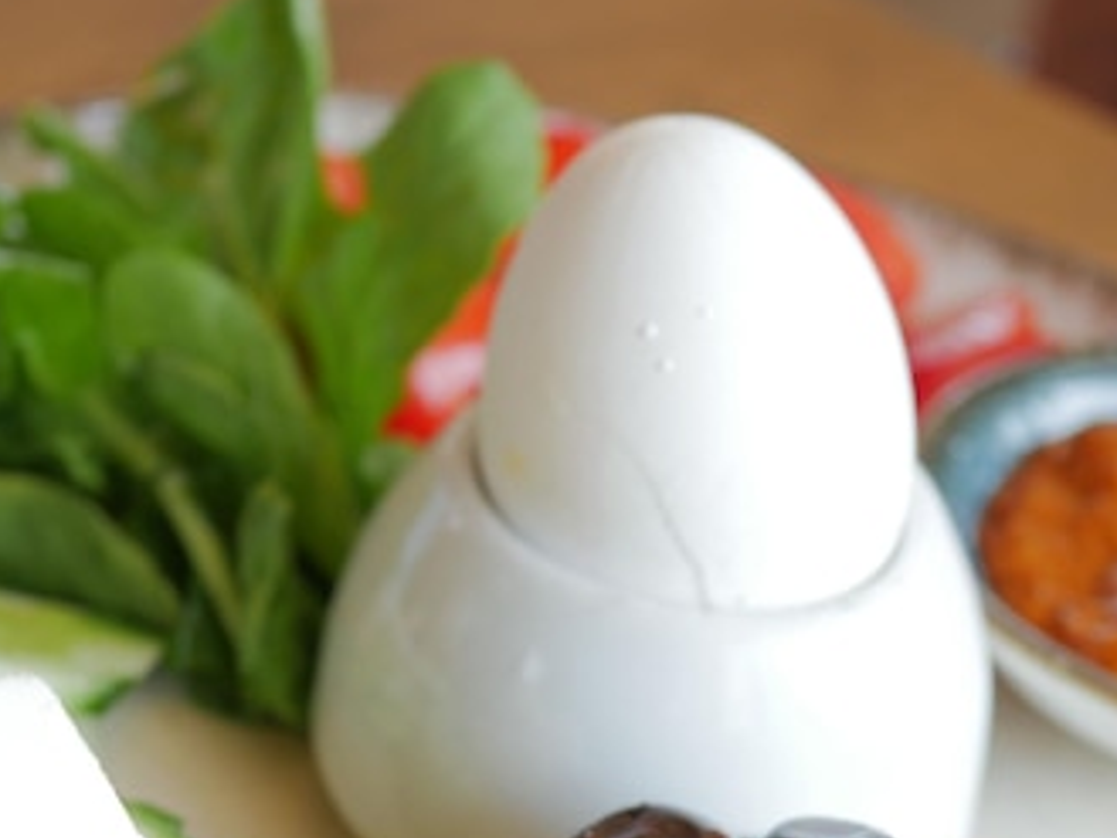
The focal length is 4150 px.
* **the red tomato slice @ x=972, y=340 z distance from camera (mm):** 555
